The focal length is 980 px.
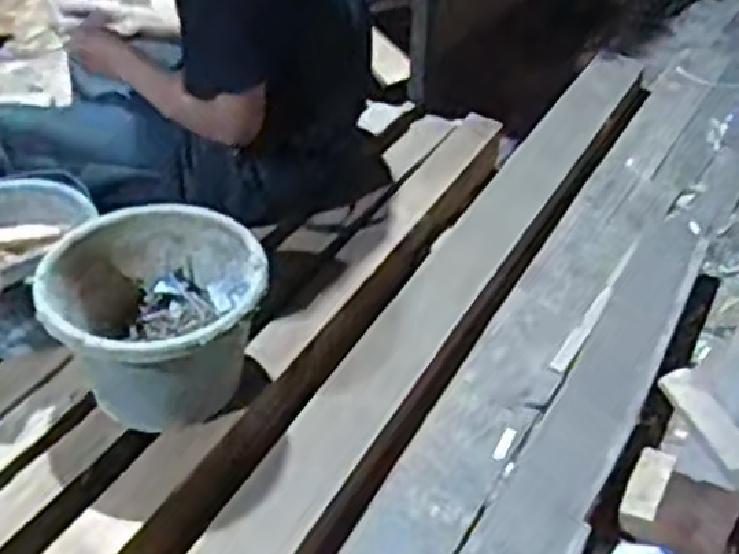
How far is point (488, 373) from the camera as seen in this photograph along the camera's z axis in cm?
153.0

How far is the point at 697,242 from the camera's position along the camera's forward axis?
1.786 m

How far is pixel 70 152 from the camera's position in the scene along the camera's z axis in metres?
1.486

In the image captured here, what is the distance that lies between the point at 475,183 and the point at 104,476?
0.954 metres

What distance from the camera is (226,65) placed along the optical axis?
4.619 feet

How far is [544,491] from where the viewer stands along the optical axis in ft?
4.151

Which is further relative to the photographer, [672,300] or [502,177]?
[502,177]

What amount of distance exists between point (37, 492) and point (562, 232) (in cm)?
104.4

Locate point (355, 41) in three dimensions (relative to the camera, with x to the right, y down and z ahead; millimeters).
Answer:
(-21, -377, 1576)

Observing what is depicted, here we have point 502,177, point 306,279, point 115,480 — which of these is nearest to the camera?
point 115,480

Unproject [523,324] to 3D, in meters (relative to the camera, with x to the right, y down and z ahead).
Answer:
(0.252, 0.077, 1.593)

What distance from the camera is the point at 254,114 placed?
148.2 centimetres

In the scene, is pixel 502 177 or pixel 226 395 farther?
pixel 502 177

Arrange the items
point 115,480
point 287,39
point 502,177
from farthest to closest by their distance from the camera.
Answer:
point 502,177 → point 287,39 → point 115,480

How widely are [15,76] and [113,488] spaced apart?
4.118 feet

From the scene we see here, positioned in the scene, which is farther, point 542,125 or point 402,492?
point 542,125

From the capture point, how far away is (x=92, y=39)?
158.9cm

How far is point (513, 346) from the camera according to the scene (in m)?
1.559

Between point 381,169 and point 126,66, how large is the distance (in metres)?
0.465

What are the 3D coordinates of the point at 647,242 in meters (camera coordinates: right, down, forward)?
(0.522, -0.066, 1.807)

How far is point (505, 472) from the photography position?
1.392 m

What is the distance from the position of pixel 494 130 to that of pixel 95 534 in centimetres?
118.0

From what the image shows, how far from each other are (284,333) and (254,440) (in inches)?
6.85
